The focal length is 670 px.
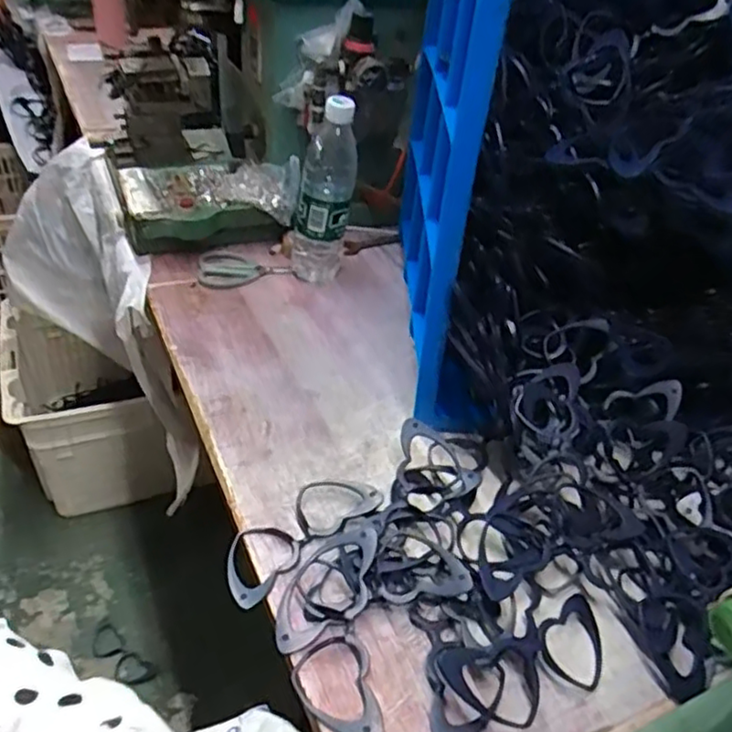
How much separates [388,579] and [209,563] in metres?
0.92

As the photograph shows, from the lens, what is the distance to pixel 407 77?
86.6 centimetres

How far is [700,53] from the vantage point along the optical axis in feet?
1.99

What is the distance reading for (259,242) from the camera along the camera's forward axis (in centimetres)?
93.6

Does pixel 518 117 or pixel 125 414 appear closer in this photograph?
pixel 518 117

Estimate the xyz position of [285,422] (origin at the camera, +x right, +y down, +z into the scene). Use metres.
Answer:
(-0.081, 0.057, 0.670)

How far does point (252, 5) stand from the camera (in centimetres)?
78.6

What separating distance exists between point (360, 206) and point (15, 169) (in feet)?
4.61

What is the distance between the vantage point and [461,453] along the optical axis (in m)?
0.66

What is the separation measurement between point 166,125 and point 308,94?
0.30m

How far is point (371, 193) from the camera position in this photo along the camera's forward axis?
0.99 m

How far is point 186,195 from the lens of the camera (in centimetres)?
92.0

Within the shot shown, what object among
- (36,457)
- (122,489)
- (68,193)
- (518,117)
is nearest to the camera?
(518,117)

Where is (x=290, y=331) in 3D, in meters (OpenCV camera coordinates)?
(-0.090, -0.041, 0.794)

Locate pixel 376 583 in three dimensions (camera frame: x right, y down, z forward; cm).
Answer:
(0.8, 16.9, 51.8)

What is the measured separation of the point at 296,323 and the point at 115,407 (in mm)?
623

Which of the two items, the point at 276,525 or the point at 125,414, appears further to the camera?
the point at 125,414

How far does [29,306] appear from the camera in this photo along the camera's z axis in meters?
1.36

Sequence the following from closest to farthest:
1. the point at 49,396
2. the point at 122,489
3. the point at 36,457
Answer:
1. the point at 36,457
2. the point at 122,489
3. the point at 49,396

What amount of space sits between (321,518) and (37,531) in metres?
1.04

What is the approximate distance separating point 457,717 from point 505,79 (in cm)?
51.6

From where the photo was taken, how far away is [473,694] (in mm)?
454

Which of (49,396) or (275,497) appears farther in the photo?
(49,396)
